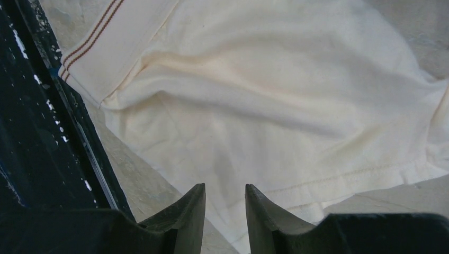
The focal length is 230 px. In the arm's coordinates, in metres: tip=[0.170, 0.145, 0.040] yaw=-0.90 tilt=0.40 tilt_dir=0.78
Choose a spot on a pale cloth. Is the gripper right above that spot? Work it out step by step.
Pale cloth: at (270, 93)
Where the gripper would land: (226, 160)
Gap right in the image: about 0.030 m
Gap up in the image: about 0.053 m
Image right, in the arm's axes = (cos(yaw), sin(yaw)) = (cos(-0.90), sin(-0.90)) = (0.622, -0.783)
Image up, in the arm's axes = (-sin(yaw), cos(yaw)) = (0.783, 0.622)
Move = gap right * image right + gap up * image up = 0.030 * (0.622, -0.783) + 0.053 * (0.783, 0.622) = (0.060, 0.009) m
Goal = tip + move = (0.170, 0.145) + (0.060, 0.009) = (0.230, 0.154) m
Length of the move = sqrt(0.060^2 + 0.009^2) = 0.061 m
Lined up (within 0.02 m)? 0.061 >= 0.02, so no
